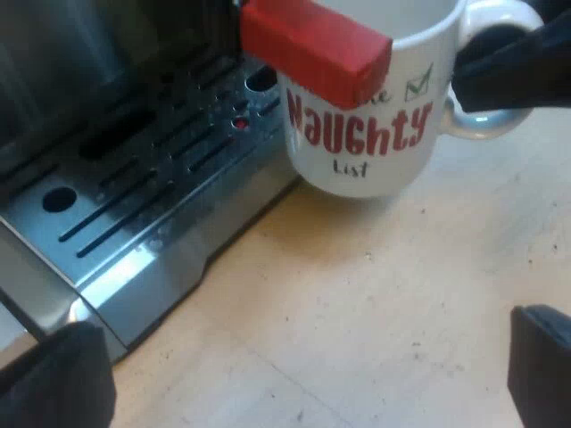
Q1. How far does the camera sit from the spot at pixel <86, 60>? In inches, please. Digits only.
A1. 13.5

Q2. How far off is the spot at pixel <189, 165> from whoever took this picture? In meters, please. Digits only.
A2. 0.319

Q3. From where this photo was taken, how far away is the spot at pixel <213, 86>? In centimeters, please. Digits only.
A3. 36.0

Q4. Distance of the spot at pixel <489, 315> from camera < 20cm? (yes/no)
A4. no

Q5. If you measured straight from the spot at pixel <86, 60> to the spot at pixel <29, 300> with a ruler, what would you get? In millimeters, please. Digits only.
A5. 159

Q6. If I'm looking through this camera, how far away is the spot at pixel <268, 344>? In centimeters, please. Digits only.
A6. 31.1

